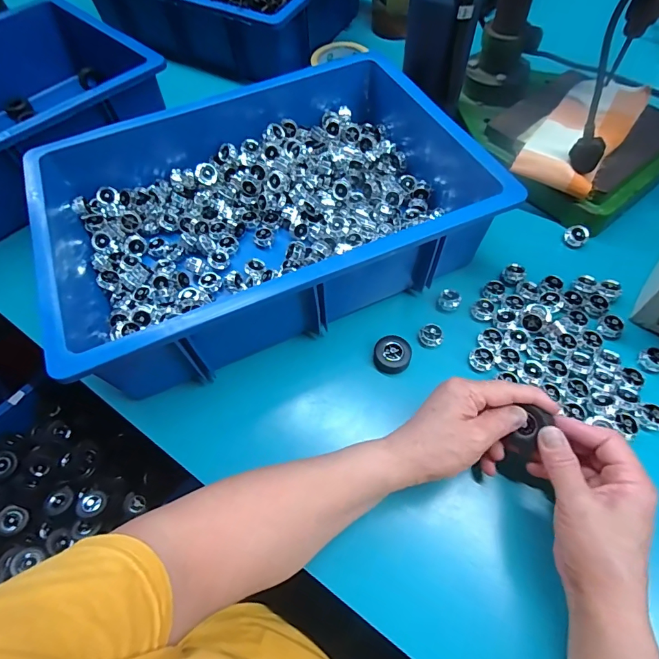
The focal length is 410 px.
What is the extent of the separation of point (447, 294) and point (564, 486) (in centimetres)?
22.4

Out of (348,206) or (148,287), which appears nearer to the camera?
(148,287)

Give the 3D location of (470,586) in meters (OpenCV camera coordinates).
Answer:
(0.113, 0.206, 0.327)

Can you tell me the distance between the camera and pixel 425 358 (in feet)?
1.40

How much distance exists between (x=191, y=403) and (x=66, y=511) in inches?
11.33

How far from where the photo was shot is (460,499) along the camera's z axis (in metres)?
0.36

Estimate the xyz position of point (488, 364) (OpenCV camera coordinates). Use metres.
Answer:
(0.160, 0.035, 0.412)

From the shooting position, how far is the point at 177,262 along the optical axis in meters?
0.49

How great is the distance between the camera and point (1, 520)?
55.3 centimetres

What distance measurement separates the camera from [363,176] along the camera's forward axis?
1.776 feet

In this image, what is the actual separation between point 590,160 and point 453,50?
0.674ft

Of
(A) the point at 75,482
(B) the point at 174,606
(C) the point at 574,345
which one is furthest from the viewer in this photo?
(A) the point at 75,482

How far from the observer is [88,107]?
0.53m

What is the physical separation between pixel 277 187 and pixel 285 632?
0.50 metres

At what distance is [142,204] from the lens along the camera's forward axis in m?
0.51

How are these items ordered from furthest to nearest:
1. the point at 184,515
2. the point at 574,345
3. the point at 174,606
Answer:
1. the point at 574,345
2. the point at 184,515
3. the point at 174,606

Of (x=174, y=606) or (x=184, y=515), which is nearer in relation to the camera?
(x=174, y=606)

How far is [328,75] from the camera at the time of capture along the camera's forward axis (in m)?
0.55

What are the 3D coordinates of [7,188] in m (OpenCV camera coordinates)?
(-0.424, -0.186, 0.539)

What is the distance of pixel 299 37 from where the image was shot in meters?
0.67

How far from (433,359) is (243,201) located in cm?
30.6

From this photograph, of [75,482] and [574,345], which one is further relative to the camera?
[75,482]

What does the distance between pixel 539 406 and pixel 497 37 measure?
1.681ft
